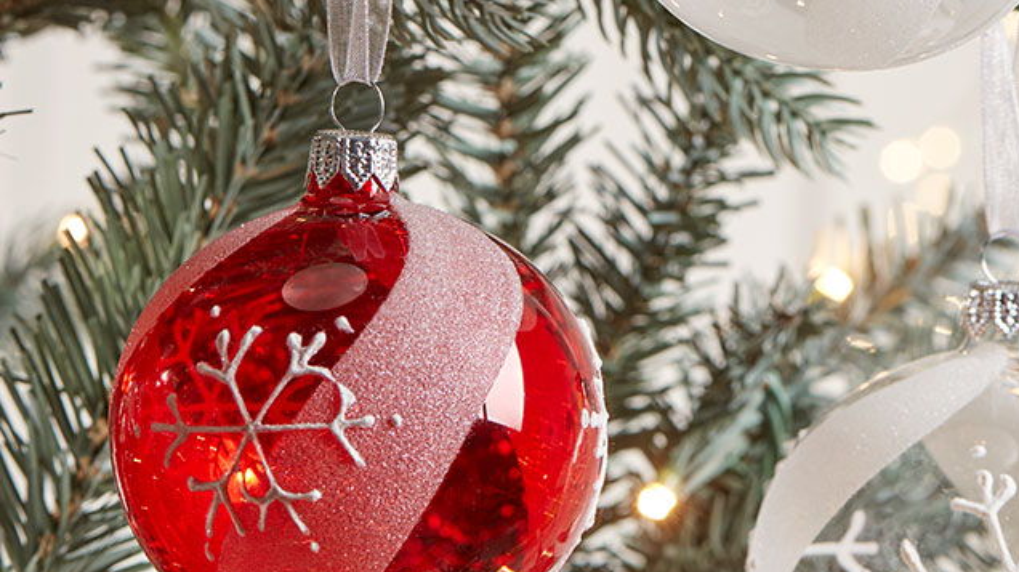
The red bauble located at (356, 422) appears at a camera distance of 46 centimetres.
